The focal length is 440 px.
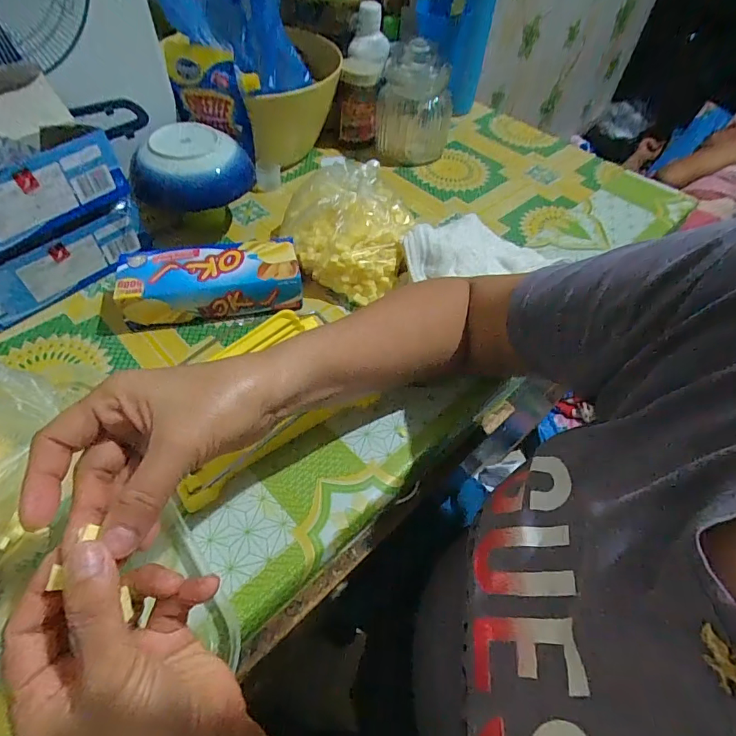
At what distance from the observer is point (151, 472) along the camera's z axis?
0.214m

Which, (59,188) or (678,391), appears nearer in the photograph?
(678,391)

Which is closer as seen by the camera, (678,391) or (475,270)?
(678,391)

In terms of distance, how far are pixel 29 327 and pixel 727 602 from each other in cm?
56.5

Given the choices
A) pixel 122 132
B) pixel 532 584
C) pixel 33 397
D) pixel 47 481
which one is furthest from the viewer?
pixel 122 132

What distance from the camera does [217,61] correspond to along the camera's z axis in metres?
0.503

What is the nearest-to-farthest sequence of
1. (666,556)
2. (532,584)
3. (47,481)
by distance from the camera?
(666,556), (47,481), (532,584)

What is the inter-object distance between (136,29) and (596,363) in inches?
21.54

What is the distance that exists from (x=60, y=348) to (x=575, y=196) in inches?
26.30

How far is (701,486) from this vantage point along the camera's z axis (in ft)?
0.612

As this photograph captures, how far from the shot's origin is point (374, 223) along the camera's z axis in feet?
1.528

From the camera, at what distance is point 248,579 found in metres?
0.318

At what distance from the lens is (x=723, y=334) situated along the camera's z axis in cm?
20.3

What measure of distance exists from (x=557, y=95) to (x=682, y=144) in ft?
2.041

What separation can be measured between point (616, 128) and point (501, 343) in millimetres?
2423

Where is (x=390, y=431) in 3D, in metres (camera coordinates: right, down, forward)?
(0.020, 0.057, 0.396)

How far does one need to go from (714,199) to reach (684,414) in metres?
1.770

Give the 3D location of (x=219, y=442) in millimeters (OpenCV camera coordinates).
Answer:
(-77, 39, 229)

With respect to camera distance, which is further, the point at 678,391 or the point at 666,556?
the point at 678,391

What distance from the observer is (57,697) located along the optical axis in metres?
0.193

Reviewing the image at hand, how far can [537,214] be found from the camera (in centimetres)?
60.2

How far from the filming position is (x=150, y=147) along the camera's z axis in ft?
1.542

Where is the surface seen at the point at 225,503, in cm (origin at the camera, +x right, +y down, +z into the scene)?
(-11.3, 10.8, 35.2)
